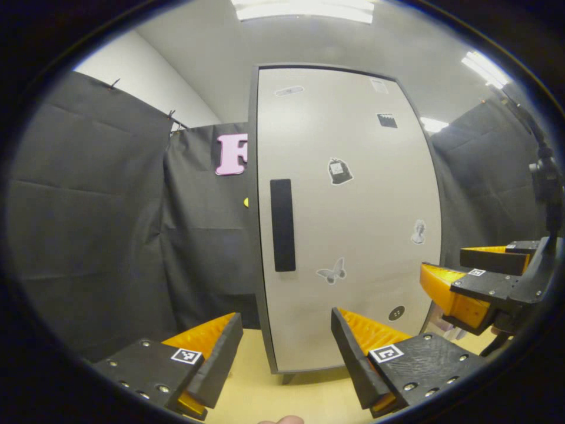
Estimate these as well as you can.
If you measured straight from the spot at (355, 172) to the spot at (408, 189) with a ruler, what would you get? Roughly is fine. approximately 0.12 metres
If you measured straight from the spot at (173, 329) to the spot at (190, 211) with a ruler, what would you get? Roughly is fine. approximately 0.76 metres
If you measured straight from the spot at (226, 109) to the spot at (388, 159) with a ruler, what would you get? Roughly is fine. approximately 2.68 metres
